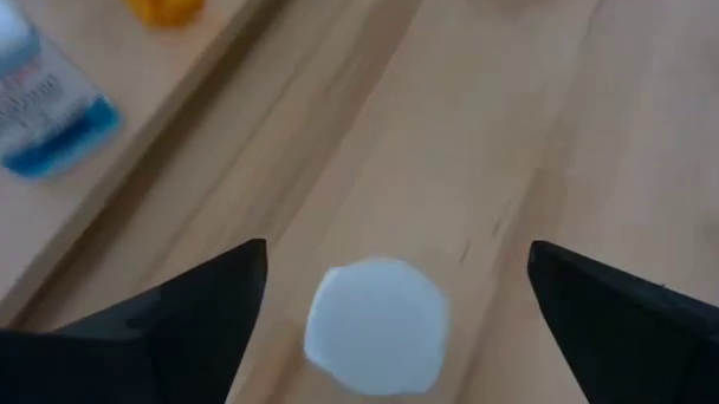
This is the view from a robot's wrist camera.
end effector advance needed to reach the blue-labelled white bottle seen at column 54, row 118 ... 0.055 m
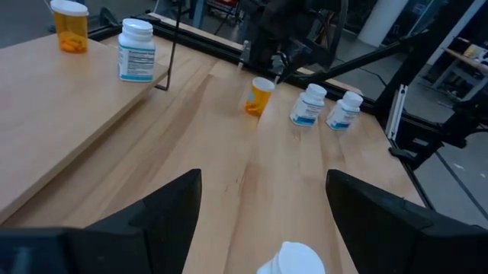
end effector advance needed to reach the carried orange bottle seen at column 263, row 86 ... 0.392 m
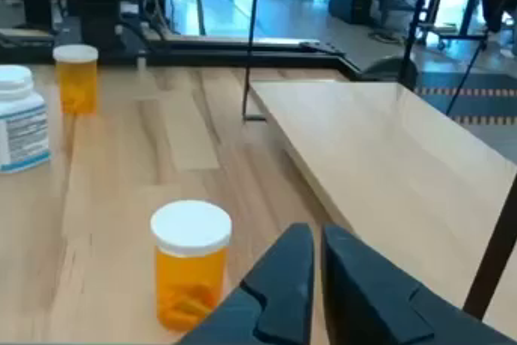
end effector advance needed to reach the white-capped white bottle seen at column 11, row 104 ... 0.291 m
